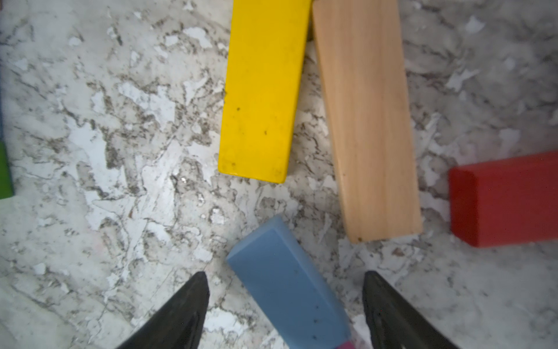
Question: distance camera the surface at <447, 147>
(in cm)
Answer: ~9 cm

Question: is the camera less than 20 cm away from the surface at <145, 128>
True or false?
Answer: true

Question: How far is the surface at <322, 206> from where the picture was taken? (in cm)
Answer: ~10 cm

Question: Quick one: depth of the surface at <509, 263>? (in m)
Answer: ~0.09 m

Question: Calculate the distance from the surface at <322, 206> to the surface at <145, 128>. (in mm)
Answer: ~97 mm

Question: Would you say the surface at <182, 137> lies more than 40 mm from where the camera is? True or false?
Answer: true

